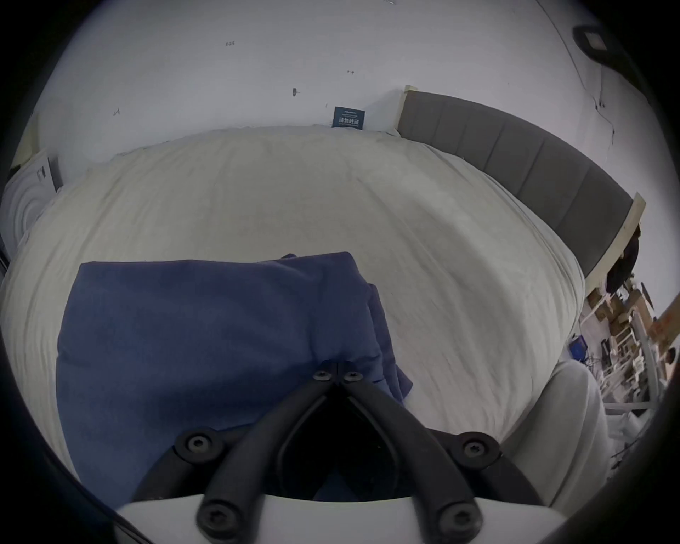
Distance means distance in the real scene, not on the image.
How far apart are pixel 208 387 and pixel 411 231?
0.272 metres

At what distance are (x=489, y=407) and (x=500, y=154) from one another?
72.4 cm

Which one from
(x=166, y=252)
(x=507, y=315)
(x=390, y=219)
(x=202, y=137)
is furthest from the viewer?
(x=202, y=137)

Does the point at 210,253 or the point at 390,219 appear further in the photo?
the point at 390,219

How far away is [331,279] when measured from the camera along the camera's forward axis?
5.68 inches

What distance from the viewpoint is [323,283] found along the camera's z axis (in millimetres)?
141

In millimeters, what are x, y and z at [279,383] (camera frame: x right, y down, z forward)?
(-35, 65, 103)

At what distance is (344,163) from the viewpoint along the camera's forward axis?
1.249 ft

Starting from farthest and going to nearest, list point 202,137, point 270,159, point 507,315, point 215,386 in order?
point 202,137 → point 270,159 → point 507,315 → point 215,386

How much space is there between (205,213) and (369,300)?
223 mm

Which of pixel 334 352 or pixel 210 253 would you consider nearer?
pixel 334 352

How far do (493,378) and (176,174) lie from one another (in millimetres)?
558

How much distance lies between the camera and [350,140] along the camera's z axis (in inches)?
21.58

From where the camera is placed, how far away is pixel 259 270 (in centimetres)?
13.4

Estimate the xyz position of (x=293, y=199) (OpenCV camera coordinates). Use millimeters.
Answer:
(-64, -99, 256)

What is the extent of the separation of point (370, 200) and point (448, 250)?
5.36 inches

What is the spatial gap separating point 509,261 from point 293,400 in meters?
0.367

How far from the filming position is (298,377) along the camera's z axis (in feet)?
0.354

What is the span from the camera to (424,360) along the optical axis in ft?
0.478

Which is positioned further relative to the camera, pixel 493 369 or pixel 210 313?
pixel 493 369

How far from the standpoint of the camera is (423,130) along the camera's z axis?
0.739 meters

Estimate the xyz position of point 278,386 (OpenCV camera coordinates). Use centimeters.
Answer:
(-3.6, 6.6, 10.3)

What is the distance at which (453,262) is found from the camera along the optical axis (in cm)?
23.4
